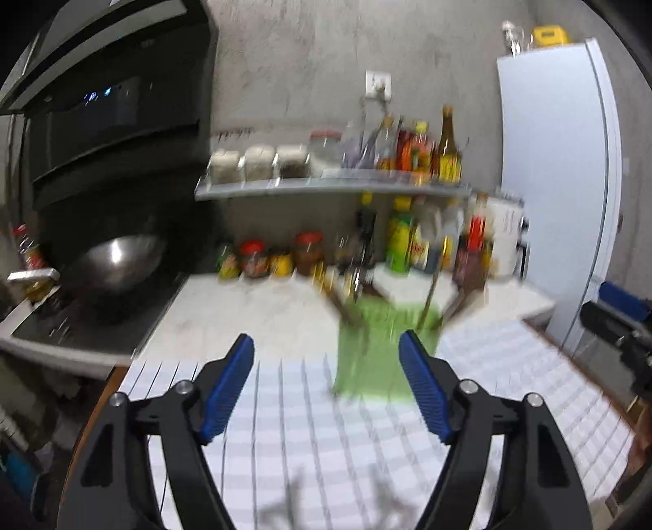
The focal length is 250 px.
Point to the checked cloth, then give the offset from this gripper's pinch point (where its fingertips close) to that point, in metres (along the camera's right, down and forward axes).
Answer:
[326, 428], offset (0.002, 0.175, 0.167)

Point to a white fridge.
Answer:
(562, 184)

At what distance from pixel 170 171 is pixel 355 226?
60.4 centimetres

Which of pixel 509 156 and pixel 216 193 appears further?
pixel 509 156

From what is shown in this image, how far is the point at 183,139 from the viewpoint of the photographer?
558 millimetres

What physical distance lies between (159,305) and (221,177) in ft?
1.250

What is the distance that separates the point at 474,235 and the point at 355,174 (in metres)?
0.375

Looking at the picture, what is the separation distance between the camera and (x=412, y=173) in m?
0.662

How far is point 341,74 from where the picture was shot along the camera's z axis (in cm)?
59.2

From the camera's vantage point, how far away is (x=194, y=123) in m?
0.537

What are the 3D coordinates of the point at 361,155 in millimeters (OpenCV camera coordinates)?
(98, -327, 628)

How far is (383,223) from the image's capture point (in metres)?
0.781

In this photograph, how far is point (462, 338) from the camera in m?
0.474

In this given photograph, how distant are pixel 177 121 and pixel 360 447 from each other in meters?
0.840

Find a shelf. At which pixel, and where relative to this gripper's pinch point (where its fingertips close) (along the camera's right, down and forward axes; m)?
(326,188), offset (0.003, -0.251, 0.470)

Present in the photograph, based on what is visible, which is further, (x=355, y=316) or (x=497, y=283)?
(x=497, y=283)

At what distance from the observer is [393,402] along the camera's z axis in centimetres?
33.6

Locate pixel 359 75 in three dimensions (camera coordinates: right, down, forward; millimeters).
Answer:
(105, -623, 599)

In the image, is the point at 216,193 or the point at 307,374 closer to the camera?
the point at 307,374

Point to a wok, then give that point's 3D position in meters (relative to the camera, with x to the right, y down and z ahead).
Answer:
(118, 257), at (-0.671, -0.057, 0.610)

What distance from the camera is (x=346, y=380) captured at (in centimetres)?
34.4

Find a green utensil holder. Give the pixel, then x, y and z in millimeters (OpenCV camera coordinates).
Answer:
(383, 347), at (74, 91, 303)
